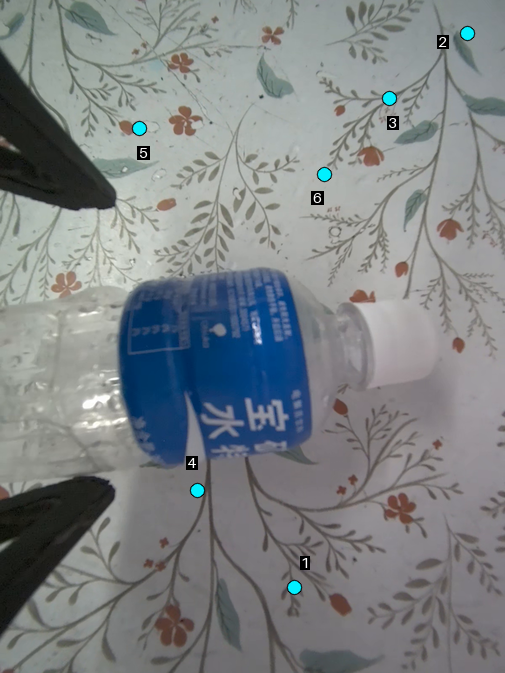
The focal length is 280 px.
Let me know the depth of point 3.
about 15.6 centimeters
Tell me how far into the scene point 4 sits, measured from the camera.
about 12.9 centimeters
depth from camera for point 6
about 15.1 centimeters
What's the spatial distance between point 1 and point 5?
about 24.0 centimeters
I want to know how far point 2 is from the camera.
about 16.0 centimeters
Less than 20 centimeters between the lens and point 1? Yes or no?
yes
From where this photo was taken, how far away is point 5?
about 15.8 centimeters
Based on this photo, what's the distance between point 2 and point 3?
about 5.8 centimeters
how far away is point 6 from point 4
about 16.9 centimeters
